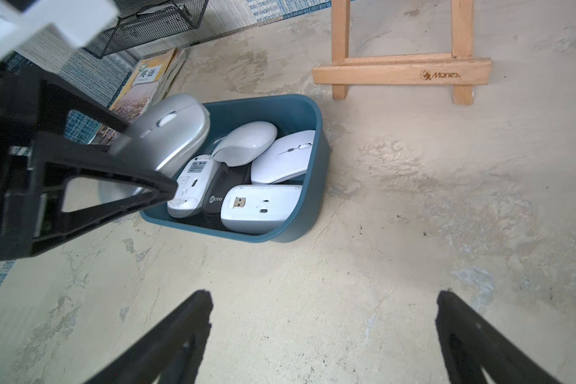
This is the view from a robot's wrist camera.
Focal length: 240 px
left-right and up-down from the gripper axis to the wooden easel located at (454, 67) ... right 12.6 centimetres and up 7.1 centimetres
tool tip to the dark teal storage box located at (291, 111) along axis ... 24.2 centimetres
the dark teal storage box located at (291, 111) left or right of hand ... left
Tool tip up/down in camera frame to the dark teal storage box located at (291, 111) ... up
